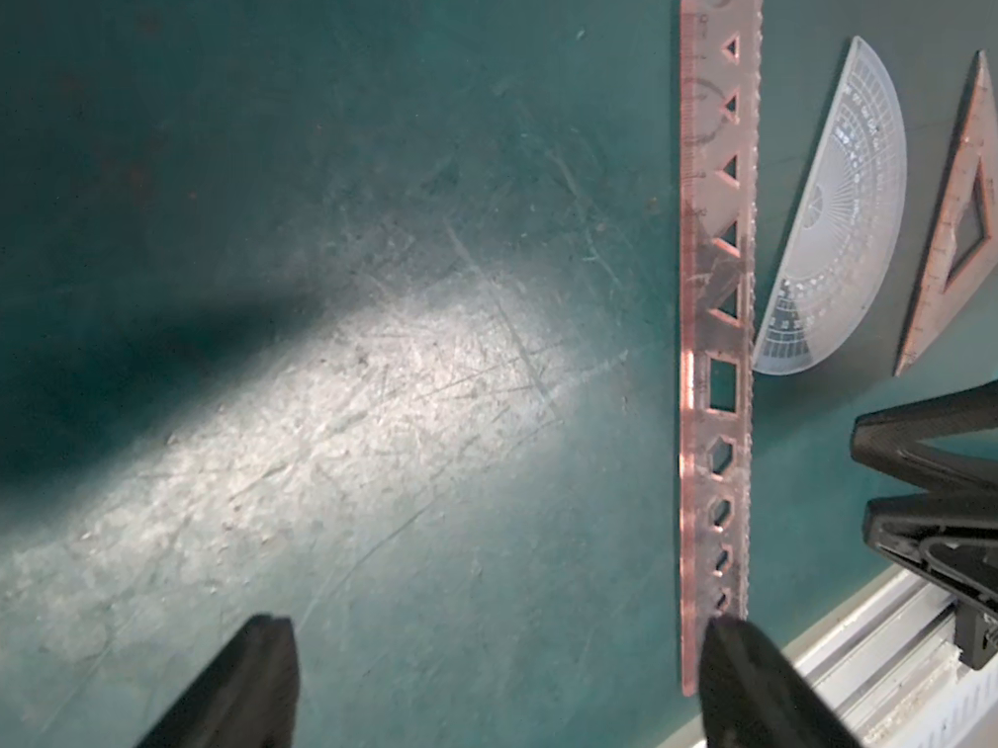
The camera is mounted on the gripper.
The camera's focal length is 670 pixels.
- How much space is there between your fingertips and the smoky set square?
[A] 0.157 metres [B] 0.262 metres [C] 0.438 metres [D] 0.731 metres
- [B]
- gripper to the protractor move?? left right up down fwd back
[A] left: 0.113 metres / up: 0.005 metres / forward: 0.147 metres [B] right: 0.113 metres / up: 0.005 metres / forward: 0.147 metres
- [B]
